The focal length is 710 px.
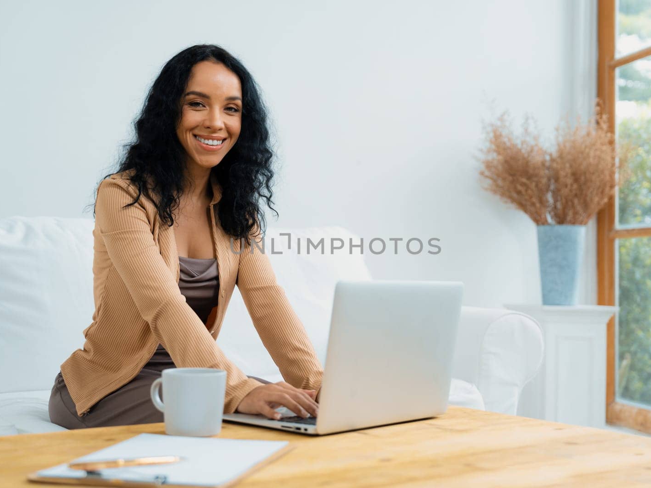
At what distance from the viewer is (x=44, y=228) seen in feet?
6.36

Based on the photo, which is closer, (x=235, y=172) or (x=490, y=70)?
(x=235, y=172)

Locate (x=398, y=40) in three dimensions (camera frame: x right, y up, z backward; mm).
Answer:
(308, 861, -2985)

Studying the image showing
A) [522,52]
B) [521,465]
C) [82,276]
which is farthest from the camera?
[522,52]

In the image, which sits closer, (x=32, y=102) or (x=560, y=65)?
(x=32, y=102)

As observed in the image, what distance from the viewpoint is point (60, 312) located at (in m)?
1.82

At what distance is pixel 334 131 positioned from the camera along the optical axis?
9.34ft

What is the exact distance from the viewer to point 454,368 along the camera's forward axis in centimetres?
212

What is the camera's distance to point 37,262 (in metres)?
1.85

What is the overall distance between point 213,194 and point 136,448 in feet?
3.04

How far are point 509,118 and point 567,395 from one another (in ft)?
4.07

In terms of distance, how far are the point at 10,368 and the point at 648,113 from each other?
2.68 meters

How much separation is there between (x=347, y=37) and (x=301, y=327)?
1.75 metres

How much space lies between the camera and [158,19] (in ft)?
8.28

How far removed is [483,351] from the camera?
206 cm

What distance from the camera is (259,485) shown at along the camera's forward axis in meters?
0.63

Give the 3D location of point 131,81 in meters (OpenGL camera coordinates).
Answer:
(-0.68, 0.57, -2.48)

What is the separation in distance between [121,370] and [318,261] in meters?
1.02

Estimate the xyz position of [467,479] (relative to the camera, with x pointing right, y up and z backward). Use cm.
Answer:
(13, -22, -67)

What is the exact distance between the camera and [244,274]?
1531mm

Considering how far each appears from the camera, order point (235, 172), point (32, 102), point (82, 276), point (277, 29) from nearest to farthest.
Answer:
point (235, 172) < point (82, 276) < point (32, 102) < point (277, 29)

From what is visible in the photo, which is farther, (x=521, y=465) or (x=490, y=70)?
(x=490, y=70)

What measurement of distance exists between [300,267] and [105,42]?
103 cm
